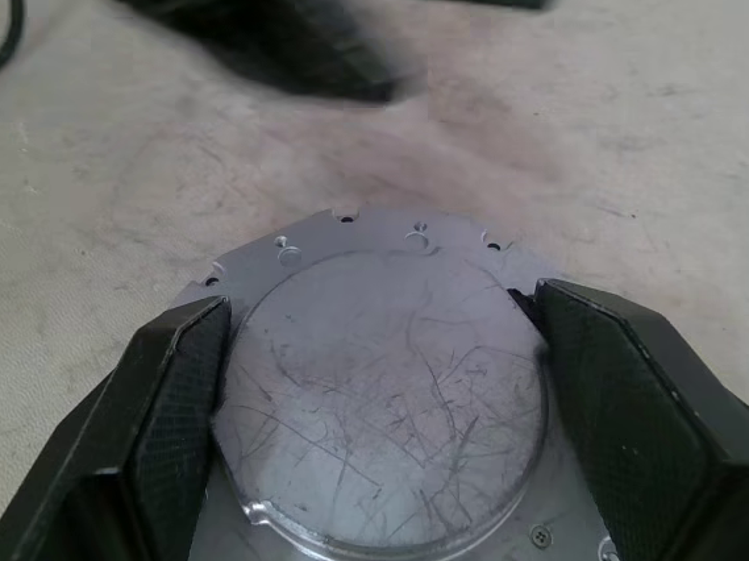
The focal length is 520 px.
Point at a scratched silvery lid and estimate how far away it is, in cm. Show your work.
Position in the image: (379, 422)
Opposite edges: (218, 442), (540, 378)
Apparent size = sqrt((540 - 218)^2 + (442 - 378)^2) = 328 px
Actual size ≈ 5.6 cm
Distance = focal length * actual size / apparent size = 520 * 5.6 / 328 = 8.9 cm
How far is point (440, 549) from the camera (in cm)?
7.5
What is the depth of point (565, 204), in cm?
15.9
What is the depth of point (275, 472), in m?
0.081
